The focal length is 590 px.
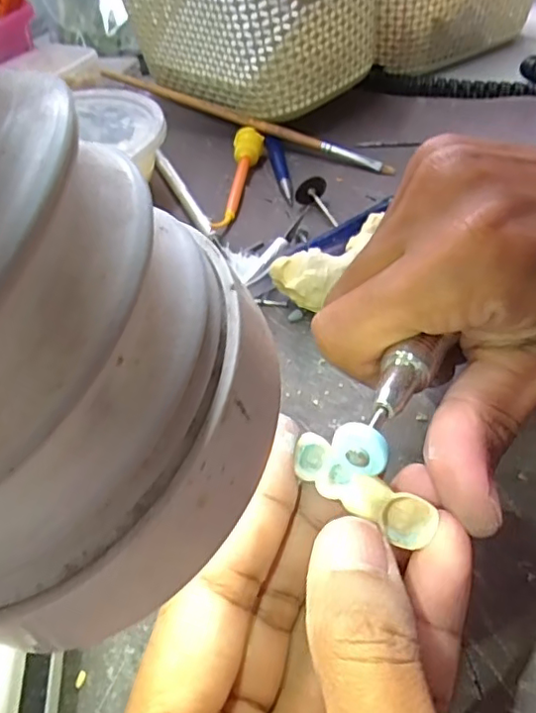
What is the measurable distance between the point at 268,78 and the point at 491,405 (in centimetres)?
25.7

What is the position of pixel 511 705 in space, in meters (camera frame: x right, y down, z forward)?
(0.060, 0.087, 0.155)

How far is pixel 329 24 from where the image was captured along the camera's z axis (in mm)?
327

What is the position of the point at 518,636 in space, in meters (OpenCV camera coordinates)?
(0.067, 0.075, 0.166)

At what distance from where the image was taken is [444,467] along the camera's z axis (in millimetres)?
136

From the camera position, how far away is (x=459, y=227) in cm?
14.3

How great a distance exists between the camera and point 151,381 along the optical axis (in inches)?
2.50

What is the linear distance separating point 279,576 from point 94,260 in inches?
4.13

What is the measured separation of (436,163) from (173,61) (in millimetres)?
287

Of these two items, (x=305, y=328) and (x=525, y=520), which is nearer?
(x=525, y=520)

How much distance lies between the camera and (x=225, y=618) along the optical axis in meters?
0.119

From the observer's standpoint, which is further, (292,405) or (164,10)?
(164,10)

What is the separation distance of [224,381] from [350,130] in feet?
1.103

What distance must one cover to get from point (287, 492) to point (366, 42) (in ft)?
1.045

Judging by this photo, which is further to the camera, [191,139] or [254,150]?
[191,139]

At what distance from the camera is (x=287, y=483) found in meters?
0.134

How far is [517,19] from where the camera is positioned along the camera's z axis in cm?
43.2

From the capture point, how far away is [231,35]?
0.320 metres

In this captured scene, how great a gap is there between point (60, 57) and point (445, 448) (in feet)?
1.264

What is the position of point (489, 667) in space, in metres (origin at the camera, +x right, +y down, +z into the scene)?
(0.057, 0.081, 0.161)

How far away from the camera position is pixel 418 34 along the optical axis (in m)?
0.388

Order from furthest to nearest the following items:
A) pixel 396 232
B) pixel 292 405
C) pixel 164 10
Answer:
1. pixel 164 10
2. pixel 292 405
3. pixel 396 232

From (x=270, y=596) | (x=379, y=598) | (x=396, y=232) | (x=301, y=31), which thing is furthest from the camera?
(x=301, y=31)
